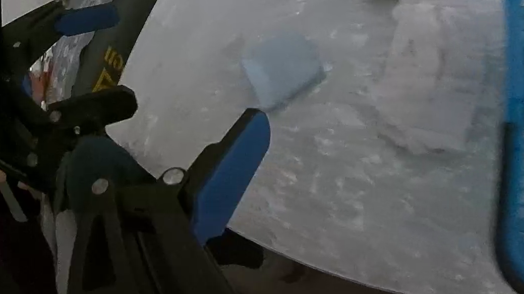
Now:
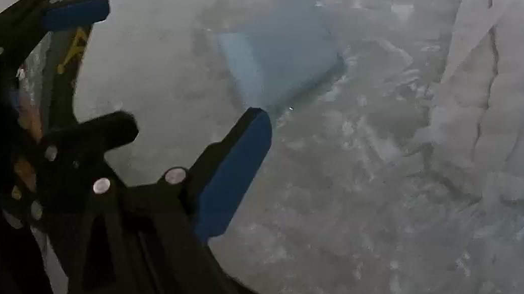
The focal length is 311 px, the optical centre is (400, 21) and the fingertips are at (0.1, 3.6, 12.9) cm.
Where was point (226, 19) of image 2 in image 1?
[244, 51]
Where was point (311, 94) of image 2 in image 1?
[304, 93]
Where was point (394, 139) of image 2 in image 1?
[356, 118]
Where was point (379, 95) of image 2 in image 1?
[346, 91]
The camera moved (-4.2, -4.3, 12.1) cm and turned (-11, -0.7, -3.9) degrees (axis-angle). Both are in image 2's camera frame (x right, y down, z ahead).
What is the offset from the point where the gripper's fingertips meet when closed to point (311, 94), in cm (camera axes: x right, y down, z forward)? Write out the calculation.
Match in image 1: (304, 93)
Lens distortion: small
Without the rotation = (304, 93) rotated by (11, 0.7, 3.9) degrees = (308, 26)
Disparity in y = 26 - 94 = -68 px
Pixels from centre = 26 - 21 = 5 px
Depth = (focal length * move down - pixels from centre * move ahead) / disparity = (311 * (-4.3) - 5 * 12.1) / (-68) = (-1337.3 - 60.5) / (-68) = -1397.8 / (-68) = 20.6 cm
Right of the camera: about -6.2 cm
Down from the camera: about 5.1 cm
Offset = (right, down, depth) - fingertips = (-6.2, 5.1, 20.6) - (0.1, 3.6, 12.9) = (-6.3, 1.5, 7.7) cm
Between the fingers? no
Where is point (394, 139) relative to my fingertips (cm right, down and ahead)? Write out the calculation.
Match in image 1: (356, 118)
Lens distortion: small
Without the rotation = (356, 118) rotated by (11, 0.7, 3.9) degrees = (357, 52)
Disparity in y = 52 - 139 = -87 px
Pixels from centre = 52 - 21 = 31 px
Depth = (focal length * move down - pixels from centre * move ahead) / disparity = (311 * (-4.3) - 31 * 12.1) / (-87) = (-1337.3 - 375.1) / (-87) = -1712.4 / (-87) = 19.7 cm
Right of the camera: about -0.5 cm
Down from the camera: about 7.9 cm
Offset = (right, down, depth) - fingertips = (-0.5, 7.9, 19.7) - (0.1, 3.6, 12.9) = (-0.6, 4.3, 6.8) cm
Between the fingers? no
